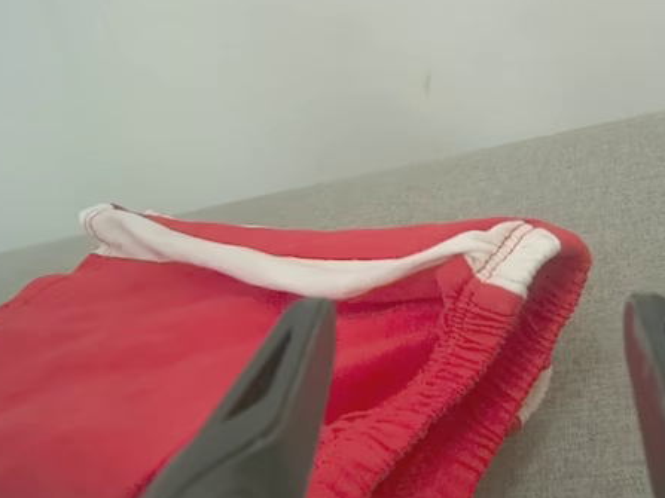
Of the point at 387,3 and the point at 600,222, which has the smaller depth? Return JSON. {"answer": "point at 600,222"}
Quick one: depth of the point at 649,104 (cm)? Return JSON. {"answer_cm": 54}
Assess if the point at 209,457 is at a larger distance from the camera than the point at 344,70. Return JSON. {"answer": false}
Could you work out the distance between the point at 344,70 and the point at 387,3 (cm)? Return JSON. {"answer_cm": 6}
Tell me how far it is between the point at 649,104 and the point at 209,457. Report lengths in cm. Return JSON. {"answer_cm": 54}
